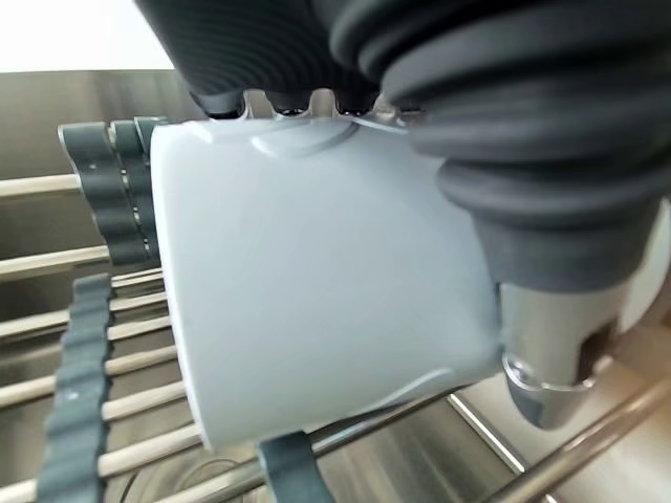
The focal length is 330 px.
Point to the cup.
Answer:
[316,292]

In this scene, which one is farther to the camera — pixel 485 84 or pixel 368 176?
pixel 368 176

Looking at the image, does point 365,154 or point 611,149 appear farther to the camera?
point 365,154

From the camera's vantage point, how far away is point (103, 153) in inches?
4.70

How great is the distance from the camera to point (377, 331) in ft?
0.231

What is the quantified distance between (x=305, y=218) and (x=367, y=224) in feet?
0.042

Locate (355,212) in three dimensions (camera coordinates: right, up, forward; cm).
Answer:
(0.3, 1.2, 6.8)

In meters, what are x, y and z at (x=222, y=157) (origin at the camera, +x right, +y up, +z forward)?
(-0.025, 0.024, 0.070)

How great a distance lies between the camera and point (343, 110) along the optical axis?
3.88 inches

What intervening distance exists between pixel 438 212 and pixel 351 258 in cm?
2.2

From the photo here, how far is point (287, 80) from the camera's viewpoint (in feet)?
0.259

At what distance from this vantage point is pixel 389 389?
7.7 centimetres

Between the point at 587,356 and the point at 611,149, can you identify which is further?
the point at 587,356

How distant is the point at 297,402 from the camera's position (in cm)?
7.3

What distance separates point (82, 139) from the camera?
11.5cm

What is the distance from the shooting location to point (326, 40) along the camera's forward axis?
0.065 metres
